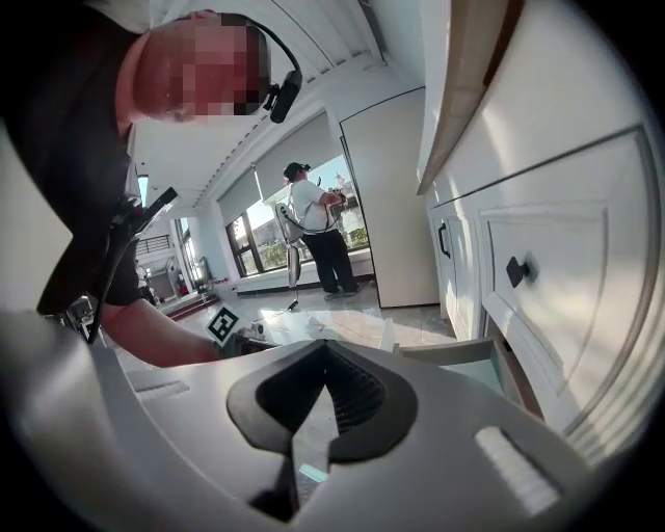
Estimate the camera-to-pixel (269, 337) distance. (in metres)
Approximately 1.32m.

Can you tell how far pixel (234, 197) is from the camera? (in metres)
Maybe 3.33m.

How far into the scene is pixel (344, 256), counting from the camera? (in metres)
I'd say 1.66m.

